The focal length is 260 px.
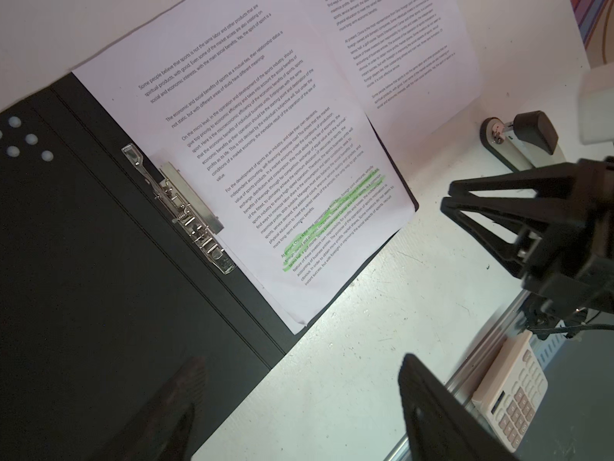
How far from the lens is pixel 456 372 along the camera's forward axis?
37.2cm

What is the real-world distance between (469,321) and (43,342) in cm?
47.9

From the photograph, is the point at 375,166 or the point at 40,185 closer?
the point at 40,185

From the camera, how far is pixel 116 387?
0.223 meters

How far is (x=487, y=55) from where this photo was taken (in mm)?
371

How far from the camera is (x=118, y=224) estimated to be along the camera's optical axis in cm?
21.9

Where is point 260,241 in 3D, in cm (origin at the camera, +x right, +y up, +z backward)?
(-4.9, -1.0, -26.5)

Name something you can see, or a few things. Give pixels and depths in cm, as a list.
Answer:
- stapler (518, 135): 33.9 cm

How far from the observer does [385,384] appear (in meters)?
0.330

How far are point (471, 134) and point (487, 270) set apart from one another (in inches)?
7.22

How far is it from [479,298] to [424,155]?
21.2 centimetres

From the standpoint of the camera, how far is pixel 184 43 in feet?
0.762

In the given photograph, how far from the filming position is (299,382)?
287mm

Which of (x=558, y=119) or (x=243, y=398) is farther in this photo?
(x=558, y=119)

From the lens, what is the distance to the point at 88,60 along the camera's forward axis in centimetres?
20.7

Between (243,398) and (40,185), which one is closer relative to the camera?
(40,185)

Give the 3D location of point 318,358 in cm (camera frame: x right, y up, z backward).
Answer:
(1.2, -13.5, -29.4)

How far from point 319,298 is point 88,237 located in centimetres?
22.4
